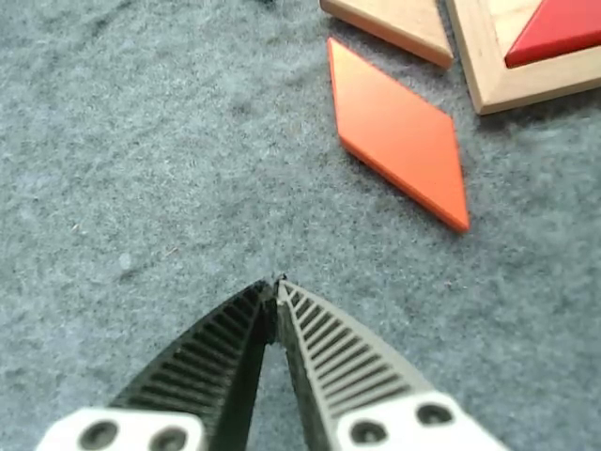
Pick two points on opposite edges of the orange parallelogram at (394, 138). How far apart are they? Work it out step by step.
Physical size: about 2.6 cm
Endpoints: (372, 168), (423, 100)
Size in pixels = sqrt((423 - 372)^2 + (168 - 100)^2) = 85 px
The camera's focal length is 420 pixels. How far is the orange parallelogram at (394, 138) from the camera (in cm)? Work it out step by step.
Depth = focal length * physical size / size in pixels = 420 * 2.6 / 85 = 12.8 cm
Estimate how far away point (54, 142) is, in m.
0.162
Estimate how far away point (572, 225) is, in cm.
12.8
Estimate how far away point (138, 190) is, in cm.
15.3
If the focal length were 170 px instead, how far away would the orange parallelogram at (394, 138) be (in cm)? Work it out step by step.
Depth = focal length * physical size / size in pixels = 170 * 2.6 / 85 = 5.2 cm
